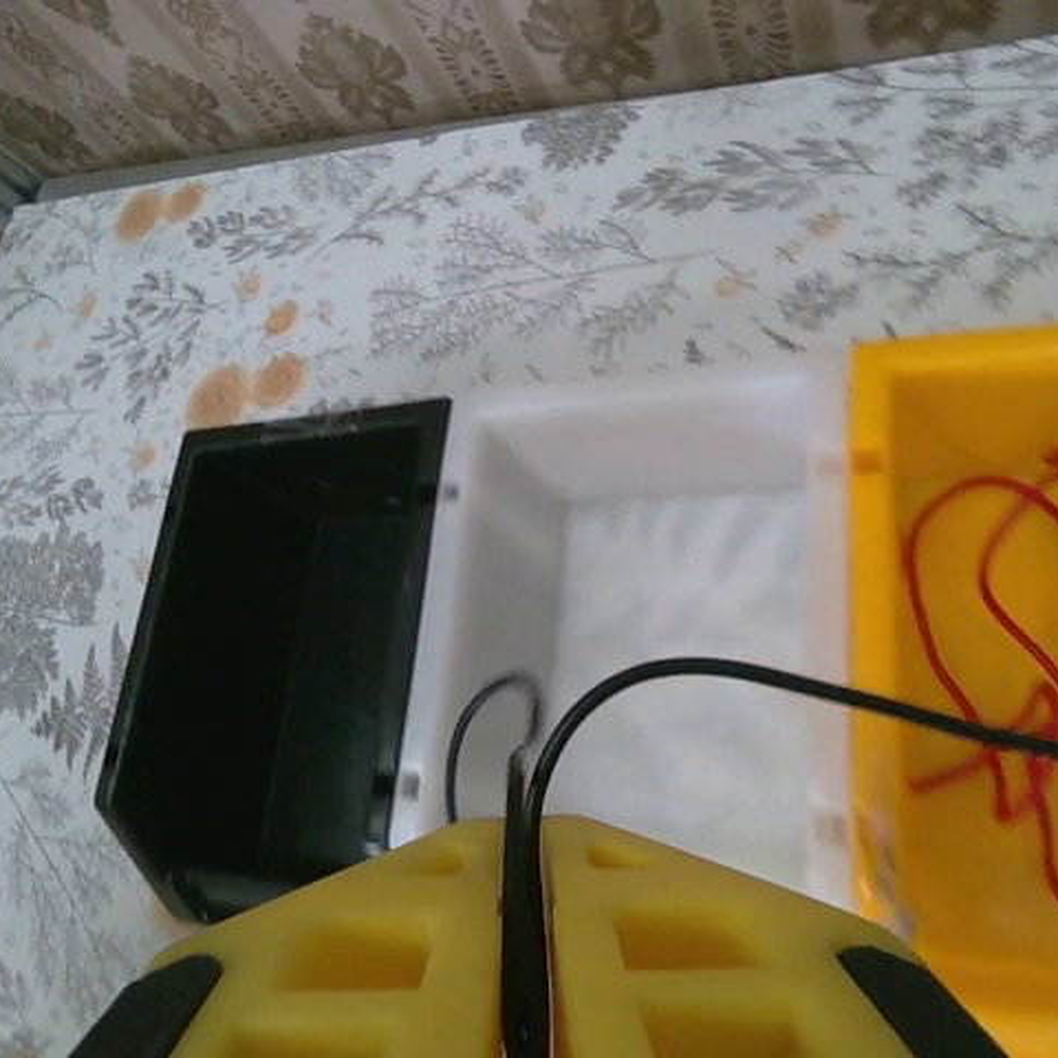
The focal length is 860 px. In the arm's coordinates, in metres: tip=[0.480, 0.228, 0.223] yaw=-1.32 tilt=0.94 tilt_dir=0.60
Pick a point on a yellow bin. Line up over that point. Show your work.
Yellow bin: pixel (1052, 887)
Going straight down, the gripper lands at: (804, 887)
Error right in the image: about 0.065 m
Error up in the image: about -0.002 m
Image right, in the arm's axes = (cos(yaw), sin(yaw)) = (cos(-1.32), sin(-1.32)) = (0.248, -0.969)
Image up, in the arm's axes = (-sin(yaw), cos(yaw)) = (0.969, 0.248)
Move = error right * image right + error up * image up = 0.065 * (0.248, -0.969) + (-0.002) * (0.969, 0.248) = (0.014, -0.063) m
Goal = tip + move = (0.480, 0.228) + (0.014, -0.063) = (0.494, 0.165) m
Length of the move = sqrt(0.014^2 + (-0.063)^2) = 0.065 m
Lined up before moving (within 0.02 m)? 0.065 >= 0.02, so no
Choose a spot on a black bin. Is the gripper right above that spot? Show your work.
Black bin: pixel (250, 765)
Going straight down, the gripper lands at: (804, 887)
Error right in the image: about -0.205 m
Error up in the image: about 0.051 m
Image right, in the arm's axes = (cos(yaw), sin(yaw)) = (cos(-1.32), sin(-1.32)) = (0.248, -0.969)
Image up, in the arm's axes = (-sin(yaw), cos(yaw)) = (0.969, 0.248)
Move = error right * image right + error up * image up = -0.205 * (0.248, -0.969) + 0.051 * (0.969, 0.248) = (-0.001, 0.211) m
Goal = tip + move = (0.480, 0.228) + (-0.001, 0.211) = (0.479, 0.439) m
Length of the move = sqrt((-0.001)^2 + 0.211^2) = 0.211 m
Lined up (within 0.02 m)? 0.211 >= 0.02, so no
